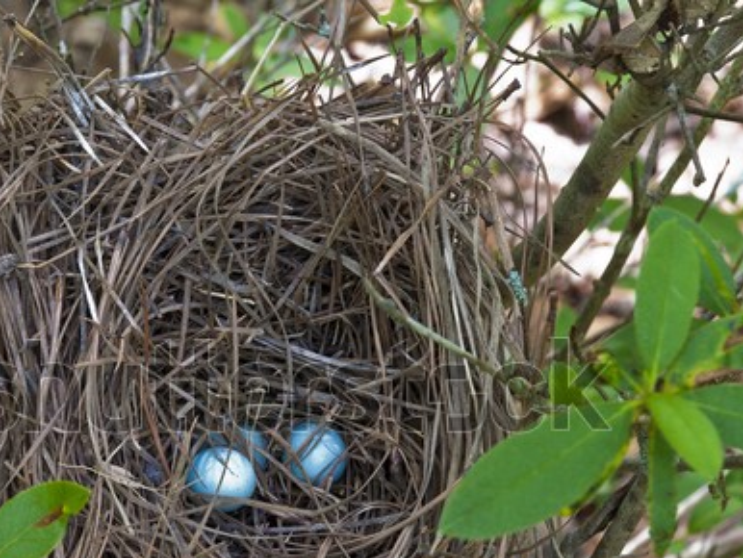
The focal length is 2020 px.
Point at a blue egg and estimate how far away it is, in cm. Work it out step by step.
Position in the image: (222, 478)
Endpoints: (191, 460), (253, 493)
Size in the image = √((253 − 191)² + (493 − 460)²) = 70 px
Actual size ≈ 2.5 cm
Depth = focal length × actual size ÷ size in the image = 2020 × 2.5 ÷ 70 = 72.1 cm
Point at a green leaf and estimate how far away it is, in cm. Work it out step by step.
Position in the image: (538, 472)
Endpoints: (439, 530), (634, 412)
Size in the image = √((634 − 439)² + (530 − 412)²) = 228 px
Actual size ≈ 6.1 cm
Depth = focal length × actual size ÷ size in the image = 2020 × 6.1 ÷ 228 = 54.0 cm
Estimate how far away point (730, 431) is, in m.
0.546
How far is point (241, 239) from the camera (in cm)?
73.3
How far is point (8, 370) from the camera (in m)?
0.698
